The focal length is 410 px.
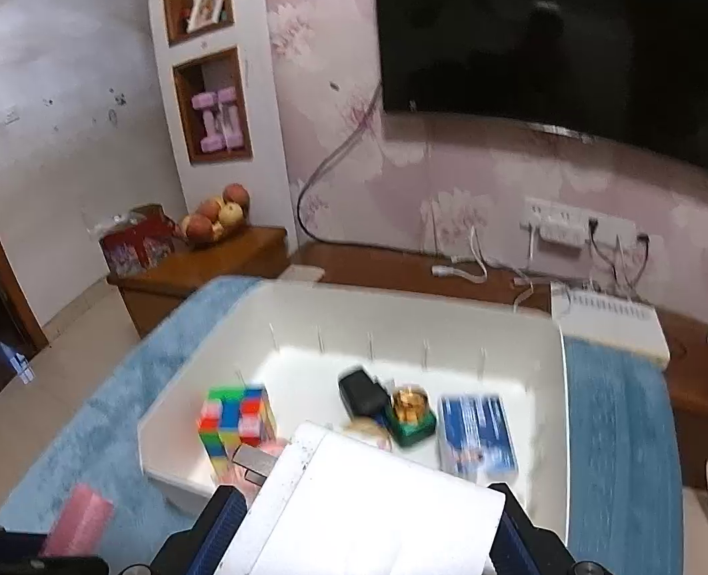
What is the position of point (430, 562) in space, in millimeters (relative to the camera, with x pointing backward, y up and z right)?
(-70, -56, 16)

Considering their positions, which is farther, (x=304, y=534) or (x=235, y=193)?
(x=235, y=193)

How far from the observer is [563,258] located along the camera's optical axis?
1099 mm

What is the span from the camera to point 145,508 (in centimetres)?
29.4

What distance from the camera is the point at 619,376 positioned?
382mm

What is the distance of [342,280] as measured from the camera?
119.4cm

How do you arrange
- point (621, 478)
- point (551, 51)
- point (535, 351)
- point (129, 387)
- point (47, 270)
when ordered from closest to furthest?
point (621, 478) < point (535, 351) < point (129, 387) < point (551, 51) < point (47, 270)

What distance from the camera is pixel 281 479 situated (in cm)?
8.5

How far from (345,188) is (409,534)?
1283 mm

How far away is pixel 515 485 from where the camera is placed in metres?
0.285

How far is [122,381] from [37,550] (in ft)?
1.131

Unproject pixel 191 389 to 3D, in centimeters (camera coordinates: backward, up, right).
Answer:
(-33.1, -8.3, -14.3)

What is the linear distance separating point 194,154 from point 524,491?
1.410 meters

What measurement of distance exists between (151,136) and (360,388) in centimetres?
253.0

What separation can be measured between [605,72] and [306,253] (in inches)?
41.87

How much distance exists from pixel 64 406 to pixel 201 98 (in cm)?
130.0

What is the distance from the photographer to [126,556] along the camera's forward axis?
25.1 cm

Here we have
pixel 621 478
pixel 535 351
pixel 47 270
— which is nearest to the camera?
pixel 621 478

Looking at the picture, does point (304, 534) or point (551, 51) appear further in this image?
point (551, 51)

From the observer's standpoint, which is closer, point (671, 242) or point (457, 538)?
point (457, 538)

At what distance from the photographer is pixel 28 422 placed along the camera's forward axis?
4.233ft

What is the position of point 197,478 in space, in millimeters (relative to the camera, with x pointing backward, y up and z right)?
(-318, -162, -142)

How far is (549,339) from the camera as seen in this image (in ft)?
1.110
